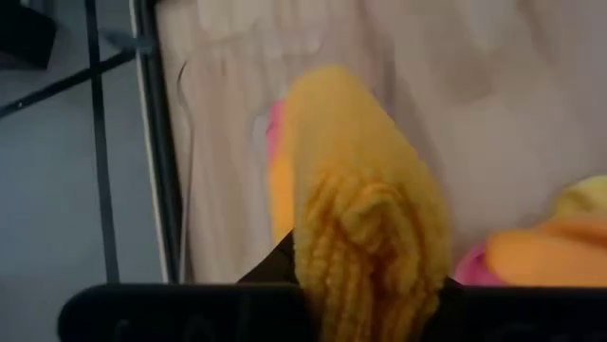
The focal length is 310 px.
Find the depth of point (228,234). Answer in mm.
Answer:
321 millimeters, roughly.
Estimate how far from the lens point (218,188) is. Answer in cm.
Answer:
Point (218,188) sits about 33.3 centimeters away.
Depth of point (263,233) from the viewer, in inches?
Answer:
Estimated at 12.3 inches.
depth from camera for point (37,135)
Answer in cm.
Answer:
Approximately 162.0 centimeters.
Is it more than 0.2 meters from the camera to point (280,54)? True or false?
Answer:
True.
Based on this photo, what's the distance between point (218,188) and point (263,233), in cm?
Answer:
Close to 7.1 centimeters.
